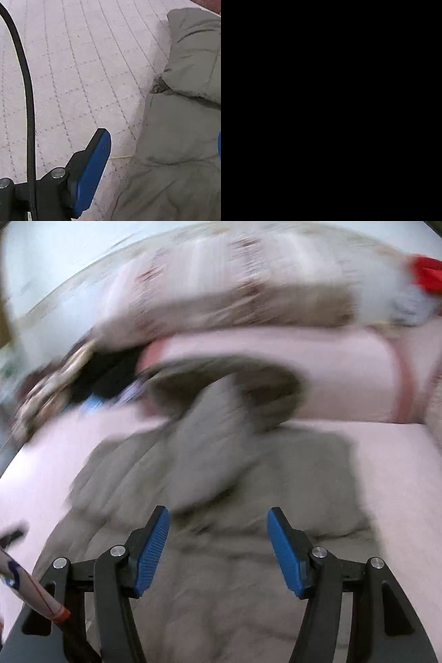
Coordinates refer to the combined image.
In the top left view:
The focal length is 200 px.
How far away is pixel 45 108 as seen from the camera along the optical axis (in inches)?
9.17

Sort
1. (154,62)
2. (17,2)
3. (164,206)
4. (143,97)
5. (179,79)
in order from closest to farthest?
(164,206)
(179,79)
(143,97)
(154,62)
(17,2)

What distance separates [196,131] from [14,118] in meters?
0.204

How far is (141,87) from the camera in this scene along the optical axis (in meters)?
0.263

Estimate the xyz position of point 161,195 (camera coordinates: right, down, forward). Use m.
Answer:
(0.040, 0.075, 0.162)

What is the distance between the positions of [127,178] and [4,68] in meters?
0.213

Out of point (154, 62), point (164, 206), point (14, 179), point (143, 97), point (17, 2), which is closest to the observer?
point (164, 206)

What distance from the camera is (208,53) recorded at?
22.3cm

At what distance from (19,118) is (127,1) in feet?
0.950

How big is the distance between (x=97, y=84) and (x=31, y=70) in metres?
0.092

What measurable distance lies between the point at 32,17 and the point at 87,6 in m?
0.102

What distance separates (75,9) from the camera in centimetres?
32.5

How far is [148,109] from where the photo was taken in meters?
0.214

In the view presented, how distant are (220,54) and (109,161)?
7.33 inches

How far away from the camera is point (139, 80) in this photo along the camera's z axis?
0.268 metres

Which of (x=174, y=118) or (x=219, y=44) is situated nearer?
(x=174, y=118)

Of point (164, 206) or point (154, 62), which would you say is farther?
point (154, 62)

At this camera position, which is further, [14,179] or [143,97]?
[143,97]

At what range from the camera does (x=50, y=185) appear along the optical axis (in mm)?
77

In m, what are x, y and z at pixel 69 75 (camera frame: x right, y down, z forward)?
(-0.054, -0.043, 0.259)

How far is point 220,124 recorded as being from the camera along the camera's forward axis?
8.10 inches

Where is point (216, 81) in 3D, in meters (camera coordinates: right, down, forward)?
(0.118, -0.031, 0.204)

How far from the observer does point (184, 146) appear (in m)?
0.187
